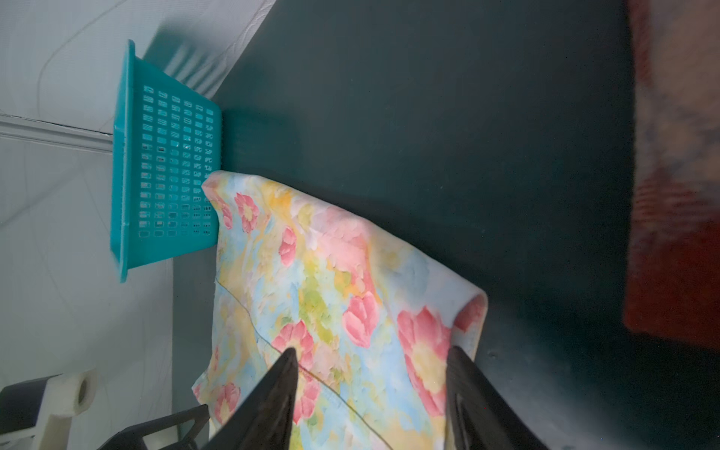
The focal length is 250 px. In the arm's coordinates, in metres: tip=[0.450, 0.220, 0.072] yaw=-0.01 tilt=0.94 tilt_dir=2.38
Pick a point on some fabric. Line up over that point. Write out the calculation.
Fabric: pixel (323, 286)
Where the gripper would land: (412, 341)
Error right in the image: about -0.090 m
Error up in the image: about 0.014 m
Image right, in the arm's axes = (cos(yaw), sin(yaw)) = (cos(-0.01), sin(-0.01)) = (1.000, -0.010)
Image up, in the arm's axes = (-sin(yaw), cos(yaw)) = (0.010, 1.000)
Move = error right * image right + error up * image up = -0.090 * (1.000, -0.010) + 0.014 * (0.010, 1.000) = (-0.090, 0.015) m
Target = tip + move = (0.450, 0.220) + (-0.090, 0.015) = (0.360, 0.235) m
Distance to move = sqrt((-0.090)^2 + 0.015^2) = 0.091 m
Lined up before moving (within 0.02 m)? 0.091 >= 0.02, so no
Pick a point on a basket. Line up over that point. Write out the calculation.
Basket: pixel (168, 122)
Where the gripper would land: (412, 341)
Error right in the image: about -0.316 m
Error up in the image: about 0.189 m
Image right, in the arm's axes = (cos(yaw), sin(yaw)) = (cos(-0.01), sin(-0.01)) = (1.000, -0.010)
Image up, in the arm's axes = (-sin(yaw), cos(yaw)) = (0.010, 1.000)
Move = error right * image right + error up * image up = -0.316 * (1.000, -0.010) + 0.189 * (0.010, 1.000) = (-0.314, 0.192) m
Target = tip + move = (0.450, 0.220) + (-0.314, 0.192) = (0.136, 0.412) m
Distance to move = sqrt((-0.314)^2 + 0.192^2) = 0.368 m
Lined up before moving (within 0.02 m)? 0.368 >= 0.02, so no
